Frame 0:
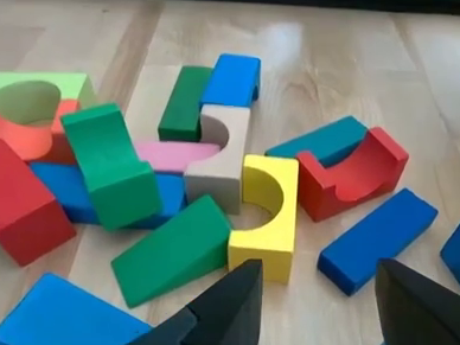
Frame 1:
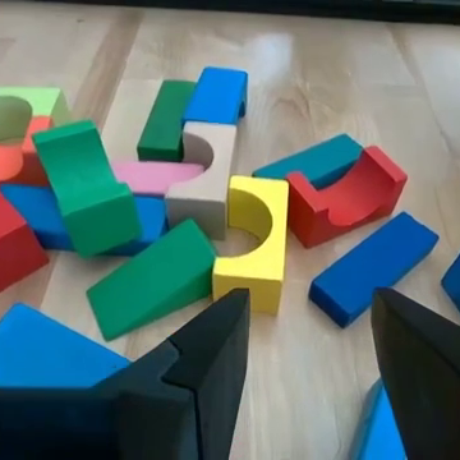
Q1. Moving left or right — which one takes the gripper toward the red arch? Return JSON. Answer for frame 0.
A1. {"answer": "right"}

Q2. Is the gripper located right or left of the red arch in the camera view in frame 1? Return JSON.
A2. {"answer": "left"}

